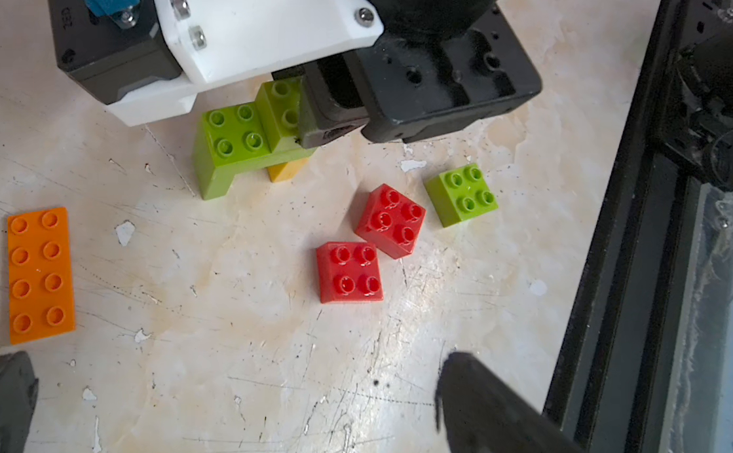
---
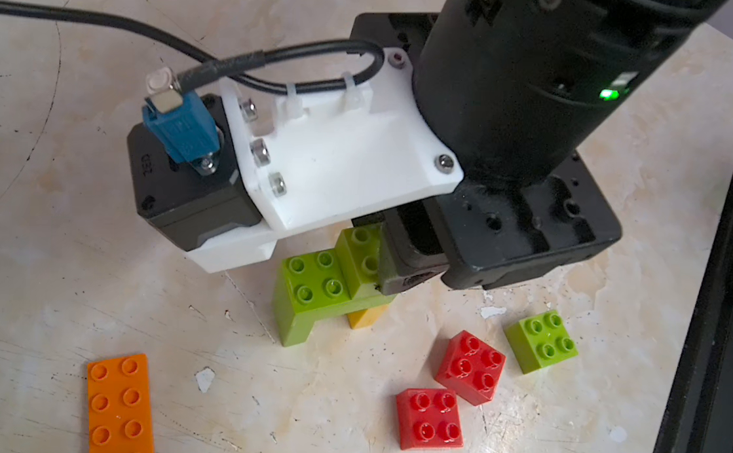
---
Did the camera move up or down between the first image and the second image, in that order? Up.
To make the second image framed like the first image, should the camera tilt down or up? Down.
